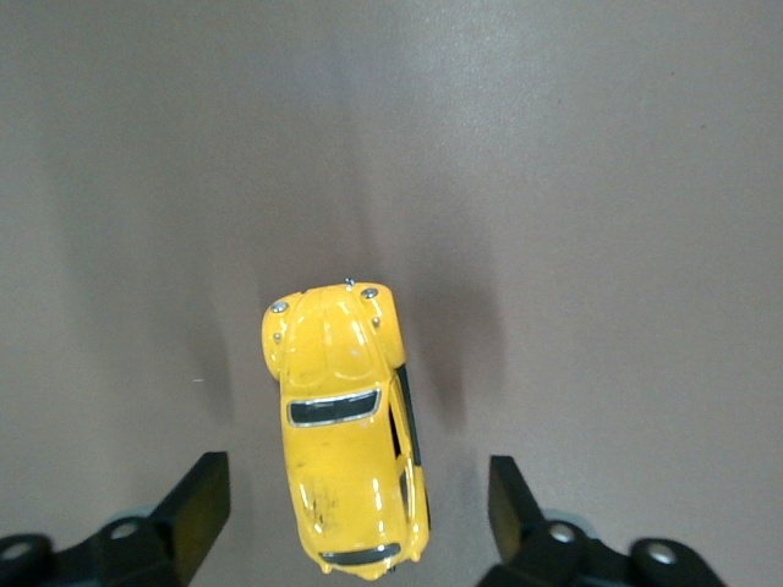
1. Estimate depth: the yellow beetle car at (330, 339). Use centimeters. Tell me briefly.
Looks like 15.2 cm.
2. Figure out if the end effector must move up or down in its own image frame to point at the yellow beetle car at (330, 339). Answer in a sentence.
Shift up, then it points at the yellow beetle car at (330, 339).
